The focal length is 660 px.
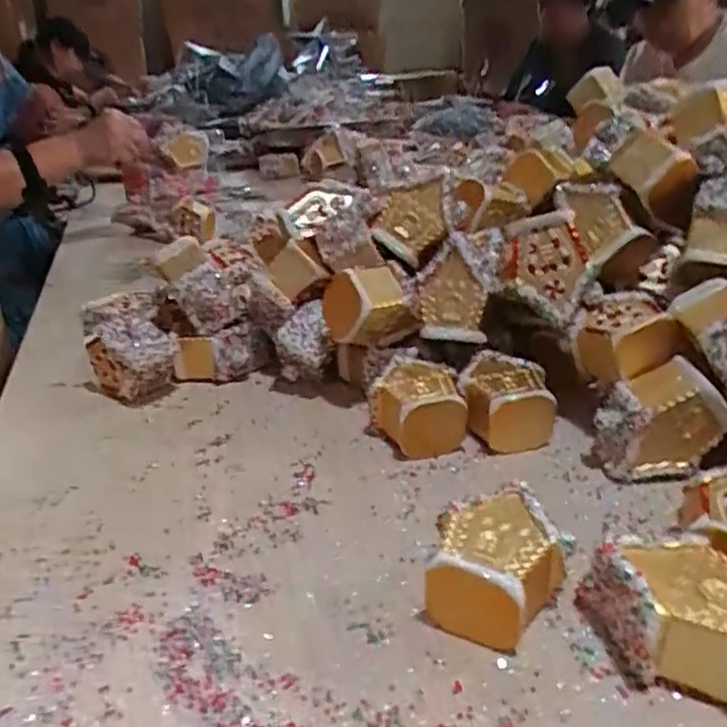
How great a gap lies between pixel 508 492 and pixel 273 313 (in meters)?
0.299

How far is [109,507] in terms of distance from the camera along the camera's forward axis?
0.447 meters

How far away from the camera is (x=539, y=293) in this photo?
0.490 metres

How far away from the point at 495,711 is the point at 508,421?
0.685ft

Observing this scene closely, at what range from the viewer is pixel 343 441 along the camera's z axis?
50.8 centimetres

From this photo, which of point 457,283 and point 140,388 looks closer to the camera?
point 457,283

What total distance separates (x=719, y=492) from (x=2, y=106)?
4.984ft

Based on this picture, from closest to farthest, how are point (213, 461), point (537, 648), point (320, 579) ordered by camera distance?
1. point (537, 648)
2. point (320, 579)
3. point (213, 461)

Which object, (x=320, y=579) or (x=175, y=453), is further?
(x=175, y=453)

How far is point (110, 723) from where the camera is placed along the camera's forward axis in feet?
0.983

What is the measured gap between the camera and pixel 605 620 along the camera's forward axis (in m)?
0.325

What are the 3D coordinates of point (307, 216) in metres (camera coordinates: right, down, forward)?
(-0.054, -0.142, 0.640)

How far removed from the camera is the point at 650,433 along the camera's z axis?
0.423 metres

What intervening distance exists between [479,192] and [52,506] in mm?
428

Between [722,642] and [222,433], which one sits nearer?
[722,642]

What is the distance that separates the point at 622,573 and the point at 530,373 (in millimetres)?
211

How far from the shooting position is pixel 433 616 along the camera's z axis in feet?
1.130

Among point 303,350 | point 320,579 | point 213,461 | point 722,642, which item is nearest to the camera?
point 722,642

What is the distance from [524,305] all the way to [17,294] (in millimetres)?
903

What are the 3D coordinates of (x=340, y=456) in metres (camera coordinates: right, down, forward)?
(-0.017, 0.069, 0.488)

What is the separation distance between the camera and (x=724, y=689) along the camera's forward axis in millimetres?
281

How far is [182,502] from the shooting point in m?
0.445

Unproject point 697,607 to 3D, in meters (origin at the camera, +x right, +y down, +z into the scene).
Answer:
(0.147, 0.107, 0.290)
